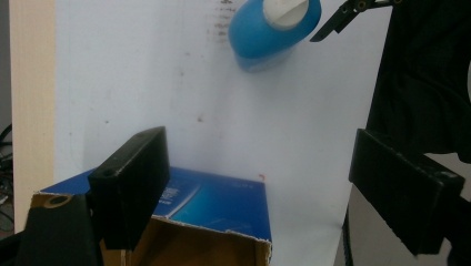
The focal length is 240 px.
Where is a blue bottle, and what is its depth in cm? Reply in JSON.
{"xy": [272, 23], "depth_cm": 18.4}
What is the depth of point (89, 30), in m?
0.374
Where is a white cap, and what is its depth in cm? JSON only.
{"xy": [284, 12], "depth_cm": 17.3}
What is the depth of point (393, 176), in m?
0.076
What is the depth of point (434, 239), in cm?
6.6
